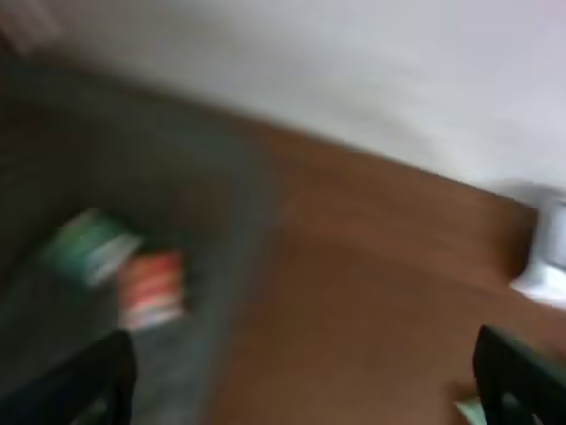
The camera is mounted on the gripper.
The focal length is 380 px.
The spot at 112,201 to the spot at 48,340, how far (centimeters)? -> ~18 centimeters
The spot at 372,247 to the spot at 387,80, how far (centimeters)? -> ~22 centimeters
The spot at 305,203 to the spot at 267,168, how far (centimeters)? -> ~8 centimeters
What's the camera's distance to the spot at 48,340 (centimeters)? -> ~43 centimeters
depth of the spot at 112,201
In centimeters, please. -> ~52 centimeters
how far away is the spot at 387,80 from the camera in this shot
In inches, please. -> ~17 inches
